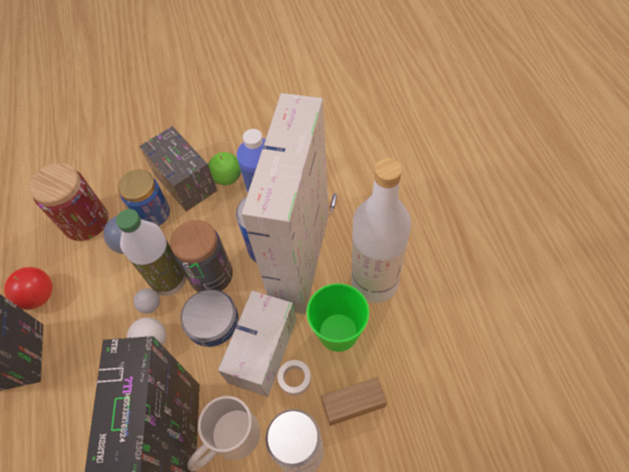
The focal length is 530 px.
> Which of these is closer to the viewer: the can at (x=295, y=441) or the bottle at (x=149, y=253)?
[1] the bottle [2] the can
[2] the can
> How far back from the lens is the spot at pixel (x=85, y=215)?
[1] 94 in [2] 57 in [3] 34 in [4] 21 in
[3] 34 in
> Is the spot at pixel (x=176, y=39) set back farther from the camera than the spot at pixel (x=320, y=459)?
[1] No [2] Yes
[2] Yes
> i need the depth for the box at (x=259, y=344)
[1] 29 in [2] 7 in [3] 14 in
[1] 29 in
